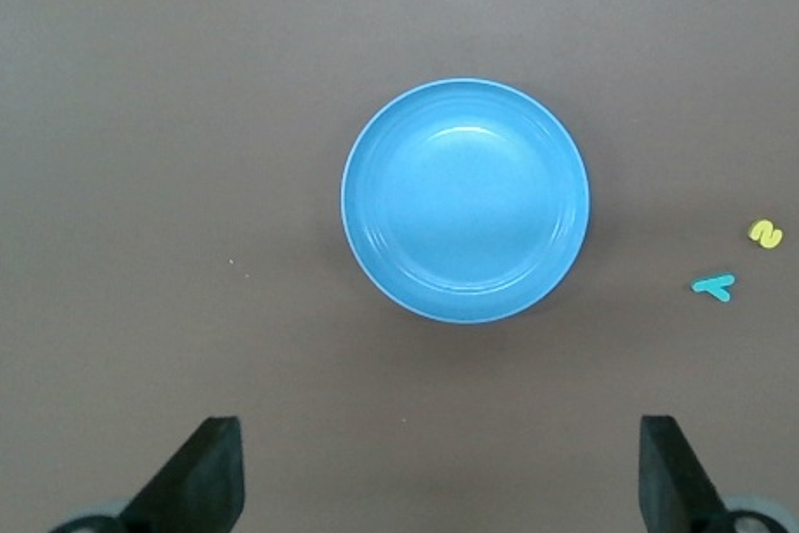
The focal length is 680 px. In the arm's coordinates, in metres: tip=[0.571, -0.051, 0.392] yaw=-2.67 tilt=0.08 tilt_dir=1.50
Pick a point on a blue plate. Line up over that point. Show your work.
Blue plate: pixel (463, 185)
Going straight down, the gripper lands at: (492, 179)
Error right in the picture: about -0.024 m
Error up in the picture: about -0.005 m
Picture right, in the arm's axes = (cos(yaw), sin(yaw)) = (cos(-2.67), sin(-2.67)) = (-0.891, -0.454)
Picture up, in the arm's axes = (-sin(yaw), cos(yaw)) = (0.454, -0.891)
Move = error right * picture right + error up * picture up = -0.024 * (-0.891, -0.454) + (-0.005) * (0.454, -0.891) = (0.019, 0.015) m
Target = tip + move = (0.571, -0.051) + (0.019, 0.015) = (0.590, -0.036) m
Length of the move = sqrt(0.019^2 + 0.015^2) = 0.024 m
Lined up already (within 0.02 m)? 0.024 >= 0.02, so no
